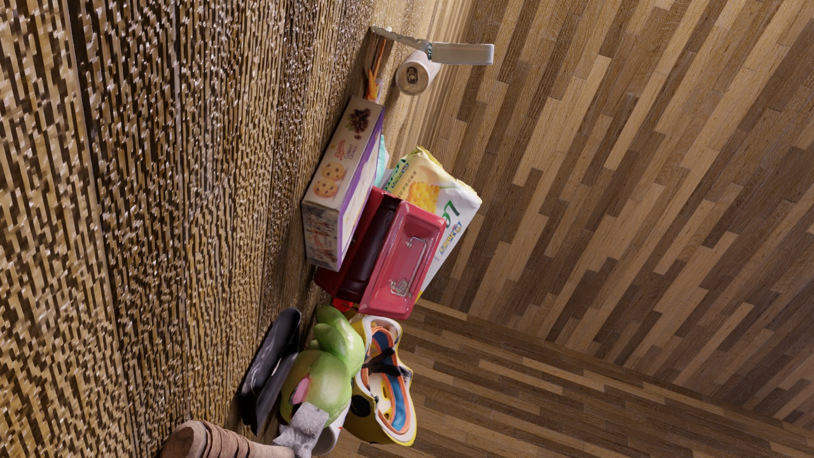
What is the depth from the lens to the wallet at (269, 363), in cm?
61.6
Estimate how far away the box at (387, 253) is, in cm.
78.0
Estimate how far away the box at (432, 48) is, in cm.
69.1
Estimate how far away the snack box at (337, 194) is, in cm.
65.0
